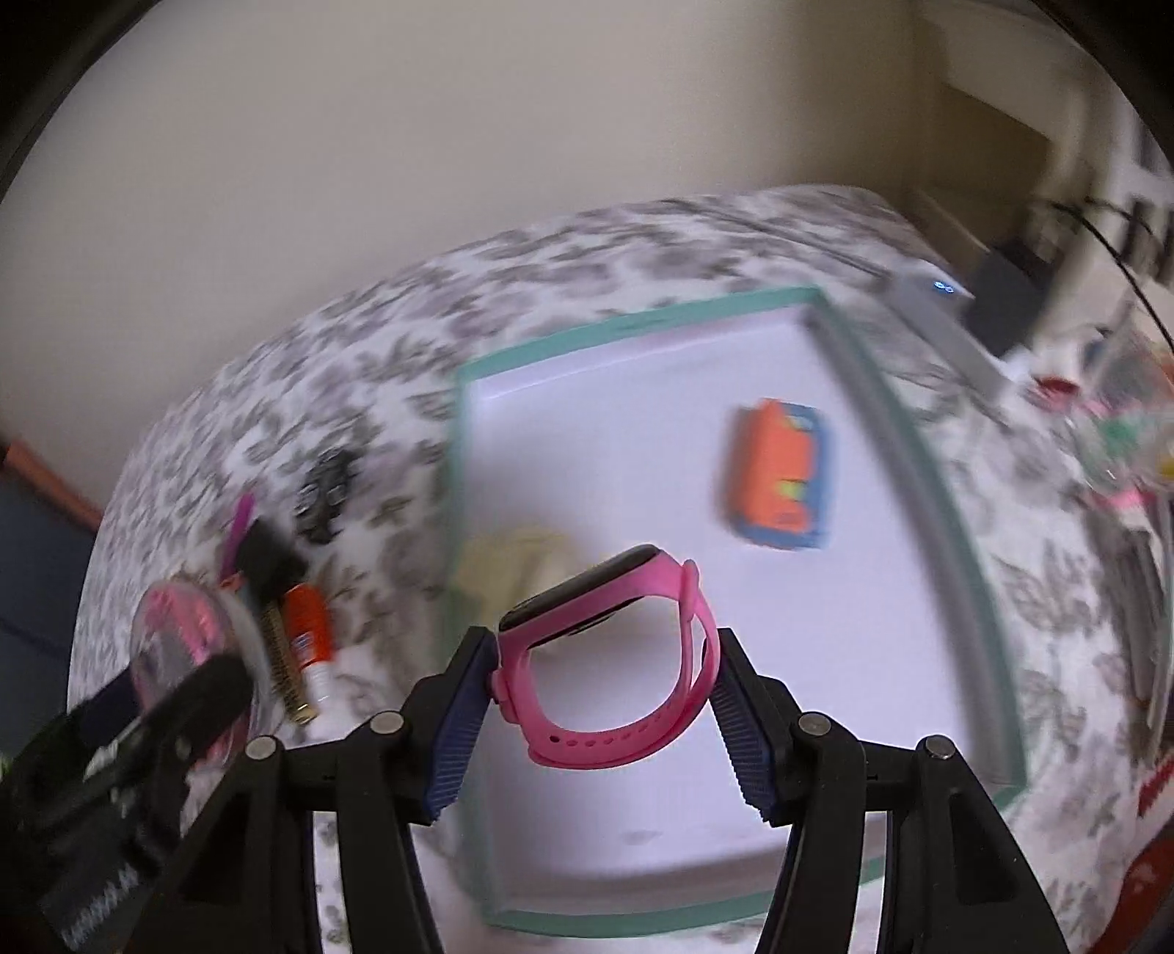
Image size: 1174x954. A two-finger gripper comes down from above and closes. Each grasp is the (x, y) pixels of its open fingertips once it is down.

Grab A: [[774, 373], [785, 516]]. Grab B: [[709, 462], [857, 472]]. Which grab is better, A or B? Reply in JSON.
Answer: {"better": "B", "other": "finger_hits_object"}

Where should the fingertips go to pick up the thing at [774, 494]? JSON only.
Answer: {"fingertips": [[722, 470], [846, 492]]}

